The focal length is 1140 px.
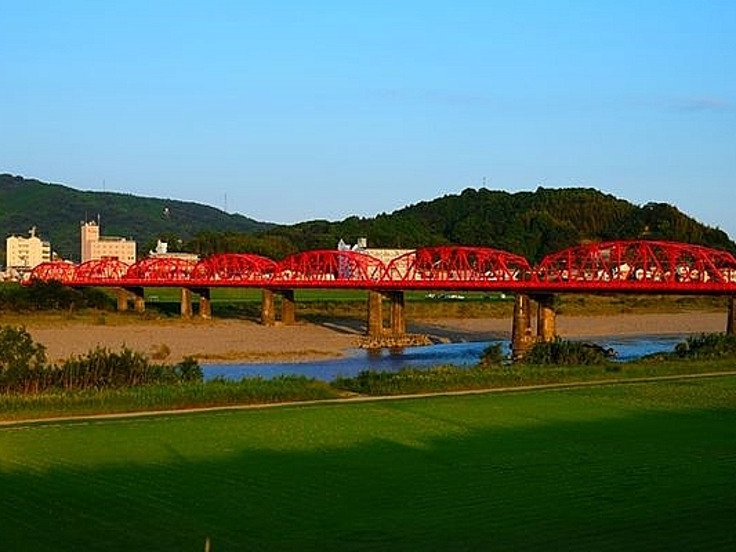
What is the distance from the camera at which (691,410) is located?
35161mm

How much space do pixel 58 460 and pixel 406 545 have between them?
1071cm

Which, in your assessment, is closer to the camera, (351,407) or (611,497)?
(611,497)

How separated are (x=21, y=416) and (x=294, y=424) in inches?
315

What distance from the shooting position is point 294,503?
67.1 feet

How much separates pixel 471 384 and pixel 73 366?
48.9 feet

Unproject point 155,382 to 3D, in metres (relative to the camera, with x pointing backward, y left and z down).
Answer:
(-40.69, 7.62, 3.84)

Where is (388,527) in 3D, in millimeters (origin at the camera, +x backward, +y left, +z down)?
(-18459, -336, 4087)

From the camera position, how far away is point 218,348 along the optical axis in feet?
241

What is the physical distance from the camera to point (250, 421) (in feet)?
106

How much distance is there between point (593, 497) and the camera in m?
20.9

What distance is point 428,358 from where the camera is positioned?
71742 millimetres

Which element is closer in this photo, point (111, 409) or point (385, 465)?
point (385, 465)

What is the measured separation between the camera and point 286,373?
5667 cm

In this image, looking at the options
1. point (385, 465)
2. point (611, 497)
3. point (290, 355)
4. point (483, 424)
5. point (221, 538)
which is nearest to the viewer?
point (221, 538)

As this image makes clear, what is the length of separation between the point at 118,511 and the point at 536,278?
2443 inches

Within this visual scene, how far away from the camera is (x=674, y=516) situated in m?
19.0

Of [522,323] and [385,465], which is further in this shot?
[522,323]

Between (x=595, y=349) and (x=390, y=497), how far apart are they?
39.5 m

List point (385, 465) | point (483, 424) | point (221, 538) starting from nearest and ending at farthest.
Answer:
point (221, 538) < point (385, 465) < point (483, 424)

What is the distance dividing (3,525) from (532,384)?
29.4 metres

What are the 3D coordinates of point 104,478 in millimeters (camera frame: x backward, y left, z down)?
(-22700, 5277, 4048)

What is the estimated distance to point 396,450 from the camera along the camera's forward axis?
1060 inches
